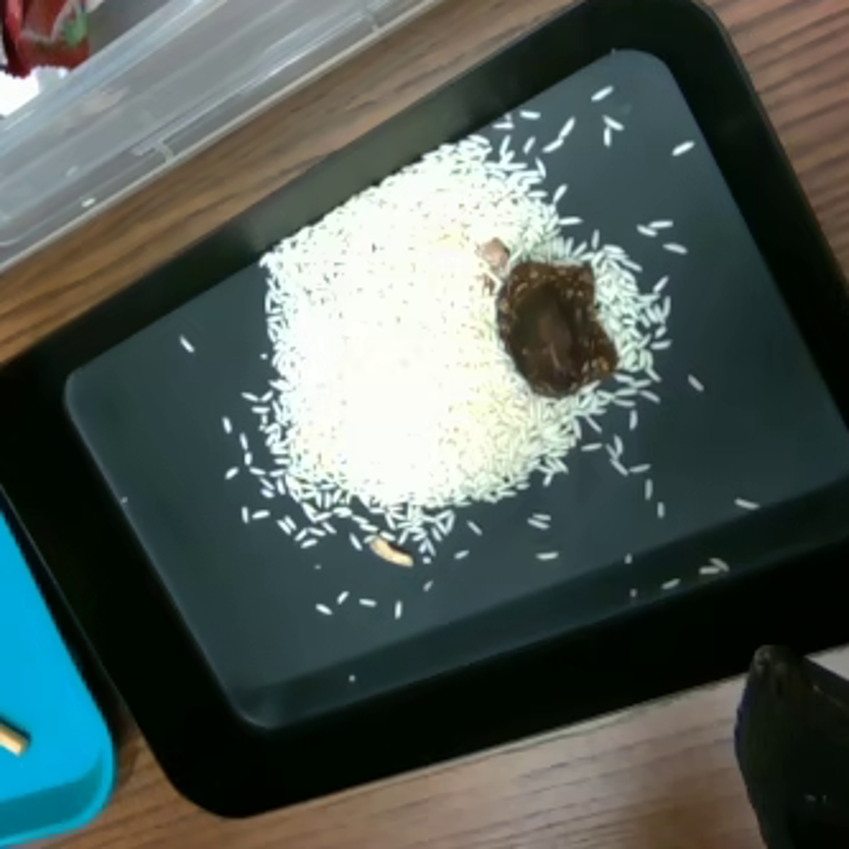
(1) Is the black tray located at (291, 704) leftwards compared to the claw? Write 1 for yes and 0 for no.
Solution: 1
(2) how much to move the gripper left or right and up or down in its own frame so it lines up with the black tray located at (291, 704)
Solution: The gripper should go 2.0 centimetres left and 18.3 centimetres down.
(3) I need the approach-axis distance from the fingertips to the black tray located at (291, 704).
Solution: Around 17.7 centimetres to go.
